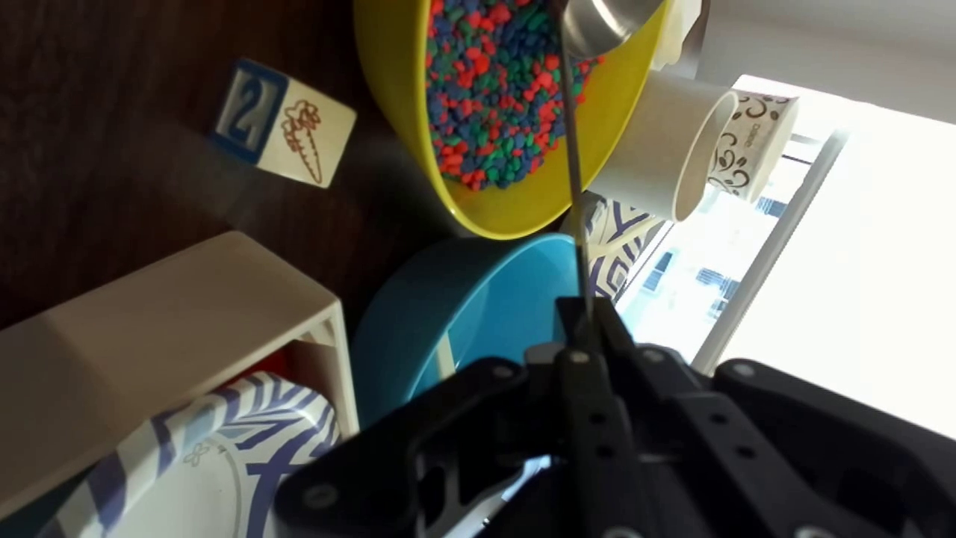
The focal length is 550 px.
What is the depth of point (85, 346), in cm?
15.7
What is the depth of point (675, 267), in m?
1.38
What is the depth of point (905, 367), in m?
0.97
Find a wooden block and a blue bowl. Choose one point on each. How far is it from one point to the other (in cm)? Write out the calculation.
Wooden block: at (284, 125), depth ≈ 17.1 cm
Blue bowl: at (499, 292), depth ≈ 36.8 cm
Difference across the image ≈ 9.5 cm
Depth difference = 36.8 − 17.1 = 19.7 cm
Total distance = √(difference across the image² + depth difference²) = √(9.5² + 19.7²) = 21.9 cm
